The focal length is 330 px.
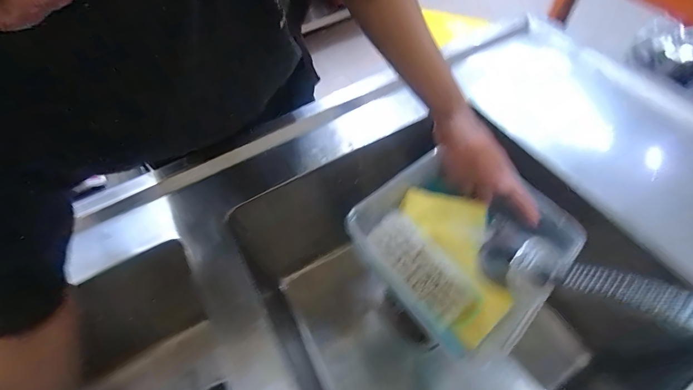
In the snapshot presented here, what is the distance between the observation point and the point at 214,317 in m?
0.40

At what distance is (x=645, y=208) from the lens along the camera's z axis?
67.8cm

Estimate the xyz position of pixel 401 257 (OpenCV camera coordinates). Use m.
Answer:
(0.056, 0.064, 0.340)

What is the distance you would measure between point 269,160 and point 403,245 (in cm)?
28.7

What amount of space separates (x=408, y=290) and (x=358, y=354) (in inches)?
17.26

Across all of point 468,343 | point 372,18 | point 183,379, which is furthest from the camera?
point 183,379

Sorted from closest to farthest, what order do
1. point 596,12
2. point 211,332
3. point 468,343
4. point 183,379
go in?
point 468,343
point 183,379
point 211,332
point 596,12

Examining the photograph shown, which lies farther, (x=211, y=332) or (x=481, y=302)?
(x=211, y=332)

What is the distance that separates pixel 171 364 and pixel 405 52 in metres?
0.78

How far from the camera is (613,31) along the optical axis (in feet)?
3.10

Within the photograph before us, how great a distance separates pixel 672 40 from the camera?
823mm

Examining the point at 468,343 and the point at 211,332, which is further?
the point at 211,332

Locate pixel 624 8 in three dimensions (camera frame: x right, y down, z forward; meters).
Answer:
(0.756, -0.506, 0.897)

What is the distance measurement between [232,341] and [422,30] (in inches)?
17.63

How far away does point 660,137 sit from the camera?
617 millimetres

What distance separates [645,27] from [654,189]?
503mm

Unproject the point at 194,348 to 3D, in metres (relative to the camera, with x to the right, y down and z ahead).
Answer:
(-0.353, 0.357, 0.768)

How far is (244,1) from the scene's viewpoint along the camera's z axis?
41.2 centimetres

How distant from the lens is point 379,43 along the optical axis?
454 millimetres

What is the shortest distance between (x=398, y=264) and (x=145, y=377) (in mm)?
647

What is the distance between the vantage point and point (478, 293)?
306 millimetres

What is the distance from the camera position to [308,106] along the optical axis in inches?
23.43

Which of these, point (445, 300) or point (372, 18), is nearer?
point (445, 300)
